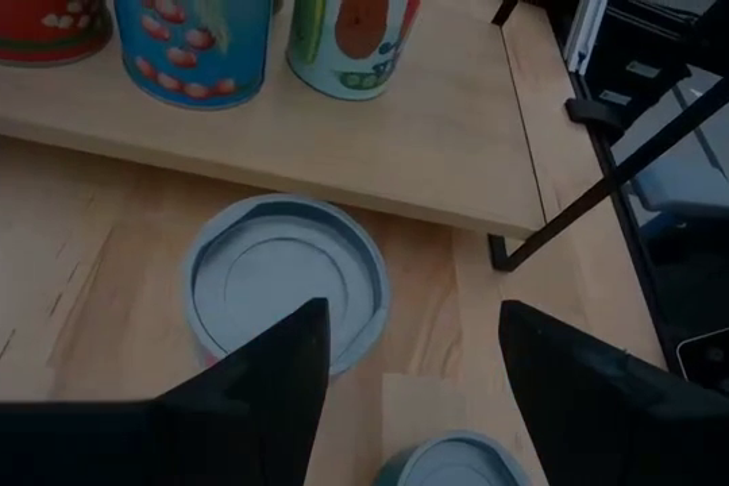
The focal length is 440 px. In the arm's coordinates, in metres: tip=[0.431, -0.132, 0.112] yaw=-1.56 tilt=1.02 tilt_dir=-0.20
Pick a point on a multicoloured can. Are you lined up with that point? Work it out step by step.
Multicoloured can: pixel (11, 31)
Going straight down, the gripper lands at: (322, 431)
Offset right in the picture ≈ -0.156 m
Offset up in the picture ≈ 0.126 m
Picture right, in the arm's axes = (cos(yaw), sin(yaw)) = (cos(-1.56), sin(-1.56)) = (0.011, -1.000)
Picture up, in the arm's axes = (-sin(yaw), cos(yaw)) = (1.000, 0.011)
Move = offset right * picture right + offset up * picture up = -0.156 * (0.011, -1.000) + 0.126 * (1.000, 0.011) = (0.124, 0.157) m
Target = tip + move = (0.431, -0.132) + (0.124, 0.157) = (0.555, 0.025) m
Distance to move = sqrt(0.124^2 + 0.157^2) = 0.200 m
Lined up (within 0.02 m)? 0.200 >= 0.02, so no
